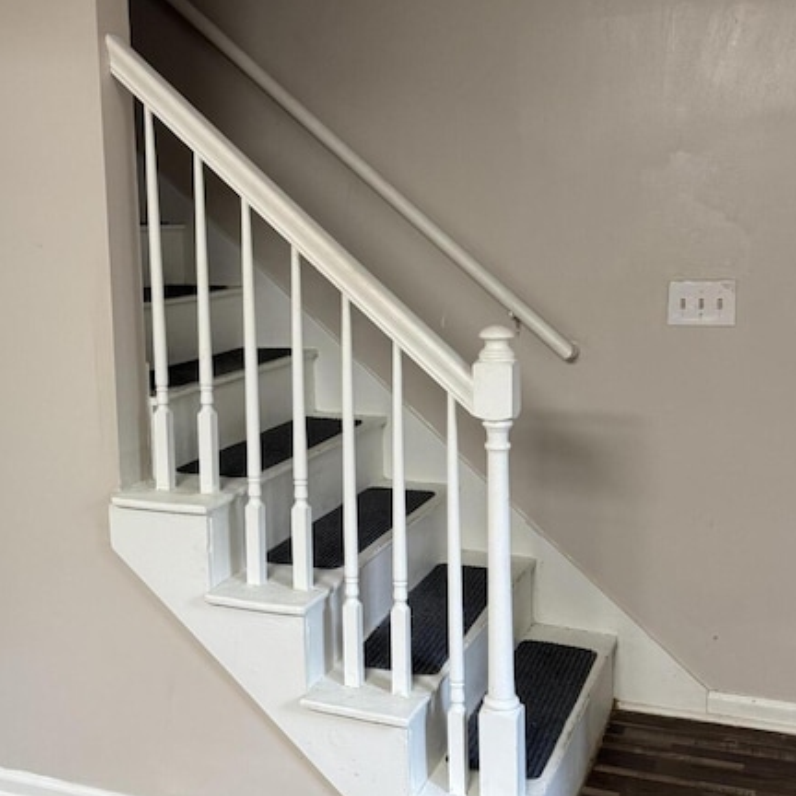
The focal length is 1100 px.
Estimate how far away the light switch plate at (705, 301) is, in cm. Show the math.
Edge pixels: (667, 304), (736, 304)
Real size ≈ 17.6 cm
Size in the image = 736 - 667 = 69 px
Distance from the camera = focal length × real size / size in the image = 1100 × 17.6 / 69 = 280.6 cm
